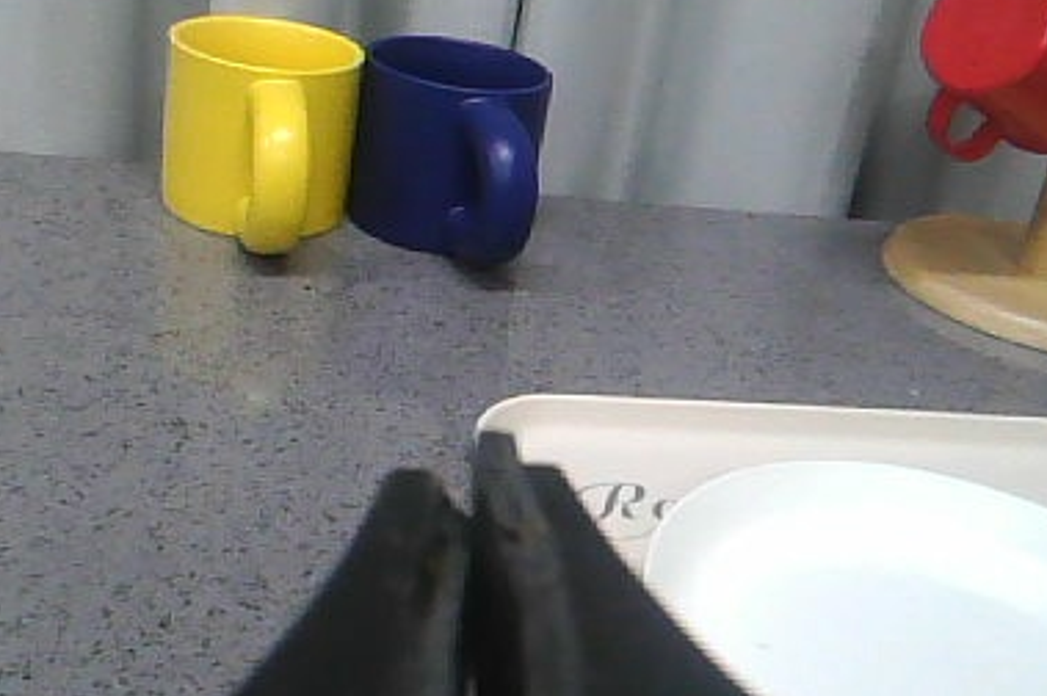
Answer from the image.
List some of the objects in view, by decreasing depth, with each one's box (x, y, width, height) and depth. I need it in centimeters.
1. dark blue mug: [348, 36, 205, 232], 60.0 cm
2. yellow mug: [163, 14, 202, 240], 57.2 cm

